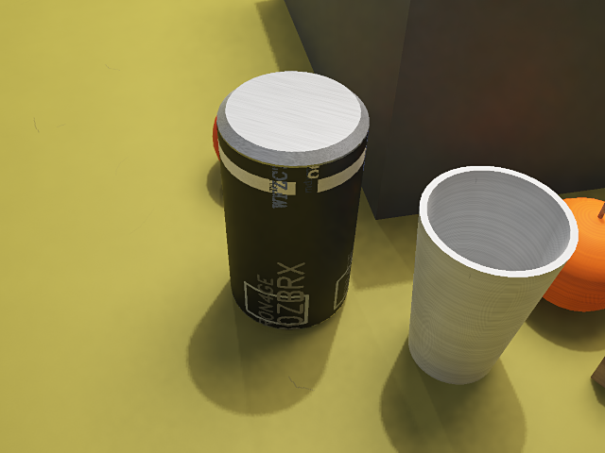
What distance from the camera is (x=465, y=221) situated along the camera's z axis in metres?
0.30

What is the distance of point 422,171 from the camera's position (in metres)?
0.37

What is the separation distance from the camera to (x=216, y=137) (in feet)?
1.28

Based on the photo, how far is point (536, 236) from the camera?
0.29 meters

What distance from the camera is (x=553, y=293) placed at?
330mm

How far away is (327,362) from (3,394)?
160mm

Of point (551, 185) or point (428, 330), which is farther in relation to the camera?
point (551, 185)

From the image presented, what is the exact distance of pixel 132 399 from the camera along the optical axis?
307 millimetres

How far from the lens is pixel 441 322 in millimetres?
281

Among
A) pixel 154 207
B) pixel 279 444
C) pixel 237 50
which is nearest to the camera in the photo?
pixel 279 444

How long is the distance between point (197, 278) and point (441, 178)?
155 mm

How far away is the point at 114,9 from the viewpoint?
57.3 cm

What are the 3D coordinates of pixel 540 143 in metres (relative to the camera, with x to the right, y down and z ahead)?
(0.143, -0.050, 0.379)

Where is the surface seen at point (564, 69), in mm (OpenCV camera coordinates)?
(142, -85, 342)

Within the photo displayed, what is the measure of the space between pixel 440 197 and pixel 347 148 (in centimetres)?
5.5

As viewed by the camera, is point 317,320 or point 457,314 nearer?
point 457,314

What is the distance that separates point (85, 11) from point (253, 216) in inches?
15.35

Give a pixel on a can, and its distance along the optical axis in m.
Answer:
[291,194], 0.262 m
